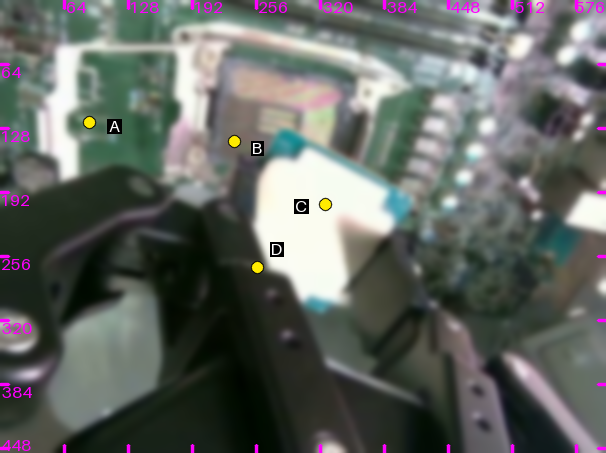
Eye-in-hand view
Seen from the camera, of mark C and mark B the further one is mark B.
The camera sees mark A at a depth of 9.0 inches.
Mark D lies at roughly 3.8 inches from the camera.
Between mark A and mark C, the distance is 5.6 inches.
